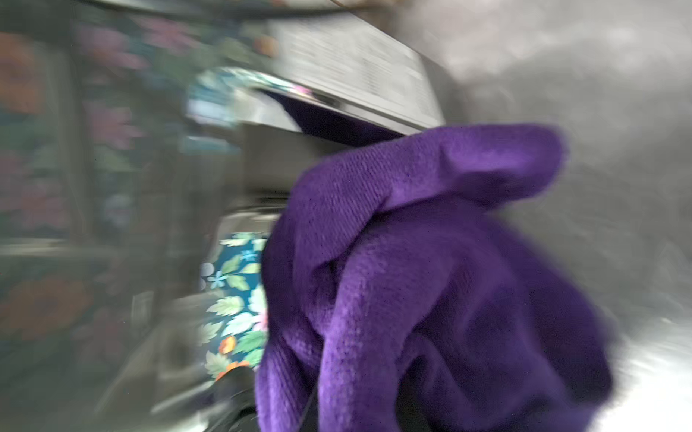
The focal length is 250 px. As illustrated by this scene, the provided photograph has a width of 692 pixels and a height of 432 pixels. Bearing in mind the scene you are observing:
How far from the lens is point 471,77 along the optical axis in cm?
20.8

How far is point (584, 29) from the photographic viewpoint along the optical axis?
0.145 m

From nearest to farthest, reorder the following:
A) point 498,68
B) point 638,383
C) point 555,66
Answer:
point 638,383
point 555,66
point 498,68

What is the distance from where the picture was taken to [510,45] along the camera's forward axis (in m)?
0.182

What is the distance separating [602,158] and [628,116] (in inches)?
0.87

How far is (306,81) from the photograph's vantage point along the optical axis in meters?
0.112

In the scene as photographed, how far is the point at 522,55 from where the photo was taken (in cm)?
17.4

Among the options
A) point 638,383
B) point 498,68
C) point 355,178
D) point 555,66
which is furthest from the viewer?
point 498,68

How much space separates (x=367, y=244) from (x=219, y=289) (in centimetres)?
68.8

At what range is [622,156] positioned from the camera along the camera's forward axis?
12.8 cm

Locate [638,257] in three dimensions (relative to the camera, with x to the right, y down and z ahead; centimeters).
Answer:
(14.9, 2.0, 12.2)

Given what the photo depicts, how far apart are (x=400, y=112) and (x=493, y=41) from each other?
0.395 feet

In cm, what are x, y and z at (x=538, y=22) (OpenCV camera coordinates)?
(13.4, -12.5, 16.6)

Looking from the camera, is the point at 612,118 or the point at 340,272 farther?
the point at 612,118

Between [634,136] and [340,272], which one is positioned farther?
[634,136]

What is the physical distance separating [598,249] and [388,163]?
143 millimetres

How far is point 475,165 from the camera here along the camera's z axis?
80 millimetres

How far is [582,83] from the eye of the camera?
0.472 feet

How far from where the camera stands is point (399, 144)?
8.0cm

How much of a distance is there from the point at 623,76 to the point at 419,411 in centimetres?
18.9

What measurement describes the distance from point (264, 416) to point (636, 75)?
22.6cm

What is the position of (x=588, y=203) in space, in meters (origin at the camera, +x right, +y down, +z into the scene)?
(0.140, -0.007, 0.139)

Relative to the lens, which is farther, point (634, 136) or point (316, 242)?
point (634, 136)
